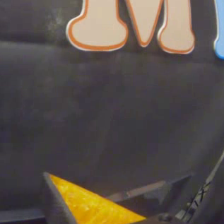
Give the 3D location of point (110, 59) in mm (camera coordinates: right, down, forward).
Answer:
(1, -91, 358)

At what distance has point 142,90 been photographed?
0.421 m

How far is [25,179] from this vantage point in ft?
1.200

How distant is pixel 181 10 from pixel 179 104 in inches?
8.46

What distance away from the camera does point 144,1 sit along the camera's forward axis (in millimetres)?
342

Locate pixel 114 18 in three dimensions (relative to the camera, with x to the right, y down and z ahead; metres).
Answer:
(0.014, -0.149, 0.312)

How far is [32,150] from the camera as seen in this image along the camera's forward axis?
13.78 inches

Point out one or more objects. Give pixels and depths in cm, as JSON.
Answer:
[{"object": "black cloth wall", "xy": [3, 123], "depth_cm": 30.8}]

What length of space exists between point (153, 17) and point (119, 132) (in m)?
0.234

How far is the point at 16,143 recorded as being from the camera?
13.05 inches

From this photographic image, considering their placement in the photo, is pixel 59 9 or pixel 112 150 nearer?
pixel 59 9

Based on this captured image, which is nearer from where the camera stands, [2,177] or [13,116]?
[13,116]

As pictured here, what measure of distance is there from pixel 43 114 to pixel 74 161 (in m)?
0.122

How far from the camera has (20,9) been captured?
251 mm

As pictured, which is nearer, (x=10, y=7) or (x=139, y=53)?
(x=10, y=7)

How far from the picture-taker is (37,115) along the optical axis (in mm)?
329

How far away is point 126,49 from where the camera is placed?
36.5 centimetres

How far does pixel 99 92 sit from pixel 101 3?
15.4 cm
